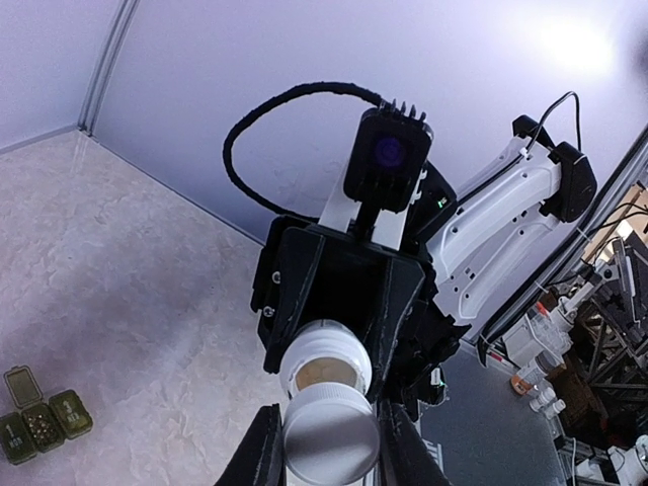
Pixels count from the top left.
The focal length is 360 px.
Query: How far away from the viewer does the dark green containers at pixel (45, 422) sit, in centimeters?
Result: 20.7 centimeters.
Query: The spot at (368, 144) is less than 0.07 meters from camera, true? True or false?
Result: False.
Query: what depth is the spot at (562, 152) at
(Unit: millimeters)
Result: 322 millimeters.
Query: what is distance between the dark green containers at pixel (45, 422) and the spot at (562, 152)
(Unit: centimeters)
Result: 56.2 centimeters.
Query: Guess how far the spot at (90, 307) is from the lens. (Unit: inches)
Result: 13.5 inches.
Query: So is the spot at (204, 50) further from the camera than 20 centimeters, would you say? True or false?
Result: True.
